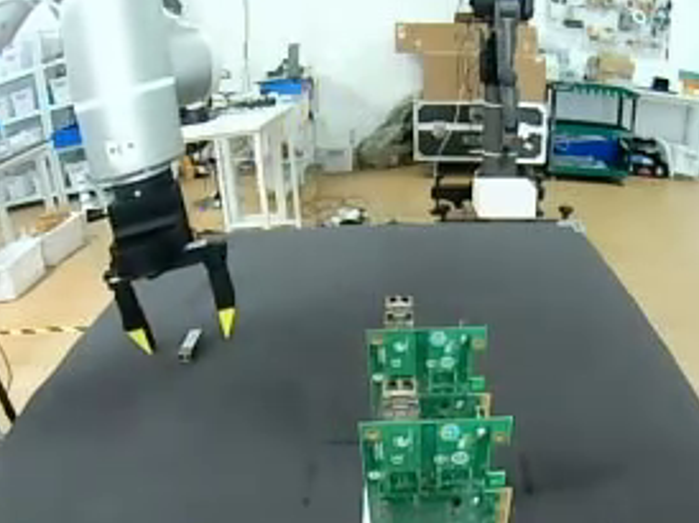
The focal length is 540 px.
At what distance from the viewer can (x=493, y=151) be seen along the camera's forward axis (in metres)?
2.612

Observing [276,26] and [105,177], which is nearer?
[105,177]

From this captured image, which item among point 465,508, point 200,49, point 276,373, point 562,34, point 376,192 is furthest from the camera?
point 562,34

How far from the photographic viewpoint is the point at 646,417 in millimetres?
394

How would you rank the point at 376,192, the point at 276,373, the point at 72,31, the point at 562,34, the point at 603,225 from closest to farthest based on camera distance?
1. the point at 72,31
2. the point at 276,373
3. the point at 603,225
4. the point at 376,192
5. the point at 562,34

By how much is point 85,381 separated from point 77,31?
35.8 centimetres

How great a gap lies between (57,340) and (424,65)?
292.7 cm

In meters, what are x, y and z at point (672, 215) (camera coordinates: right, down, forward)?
(2.001, -0.365, 2.976)

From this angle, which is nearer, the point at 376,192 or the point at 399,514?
the point at 399,514

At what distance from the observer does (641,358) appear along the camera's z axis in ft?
1.548

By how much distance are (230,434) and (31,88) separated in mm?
5604

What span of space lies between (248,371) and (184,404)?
0.241ft

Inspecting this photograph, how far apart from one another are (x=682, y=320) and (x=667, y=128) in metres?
2.872

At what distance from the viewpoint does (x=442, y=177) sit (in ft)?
11.859

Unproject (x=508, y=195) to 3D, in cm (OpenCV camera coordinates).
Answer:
(77.7, -34.5, 259.8)

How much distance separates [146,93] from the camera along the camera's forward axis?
0.437 metres

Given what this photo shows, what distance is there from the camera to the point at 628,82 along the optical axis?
152.36 inches

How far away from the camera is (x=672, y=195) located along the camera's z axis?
3.380m

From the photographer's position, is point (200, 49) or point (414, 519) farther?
point (200, 49)

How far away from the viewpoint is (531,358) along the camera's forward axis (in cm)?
49.4

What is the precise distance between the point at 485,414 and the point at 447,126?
357.5cm

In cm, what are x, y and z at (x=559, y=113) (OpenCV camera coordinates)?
(158.4, -121.3, 390.3)

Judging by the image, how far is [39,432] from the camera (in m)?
0.462
